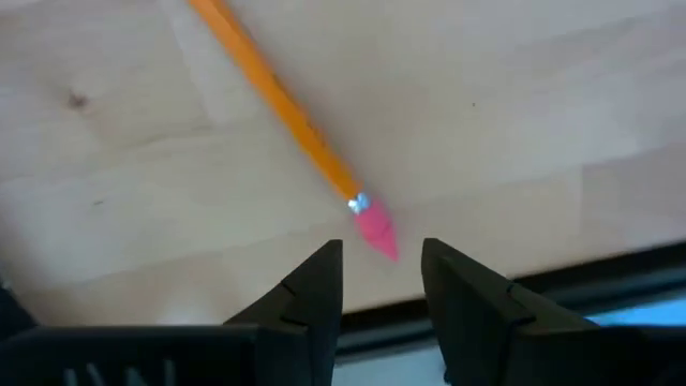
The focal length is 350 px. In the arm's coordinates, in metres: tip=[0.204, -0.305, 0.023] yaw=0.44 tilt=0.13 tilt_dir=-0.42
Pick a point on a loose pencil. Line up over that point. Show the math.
Loose pencil: at (288, 113)
Where the gripper would land: (366, 215)
Error right in the image ≈ -0.028 m
Error up in the image ≈ 0.040 m
Image right, in the arm's axes = (cos(yaw), sin(yaw)) = (cos(0.44), sin(0.44)) = (0.905, 0.426)
Image up, in the arm's axes = (-sin(yaw), cos(yaw)) = (-0.426, 0.905)
Move = error right × image right + error up × image up = -0.028 × (0.905, 0.426) + 0.040 × (-0.426, 0.905) = (-0.042, 0.024) m
New position = tip + move = (0.204, -0.305) + (-0.042, 0.024) = (0.162, -0.281) m
Distance to move = √((-0.042)² + 0.024²) = 0.048 m
Lined up before moving (within 0.02 m)? 0.048 ≥ 0.02, so no
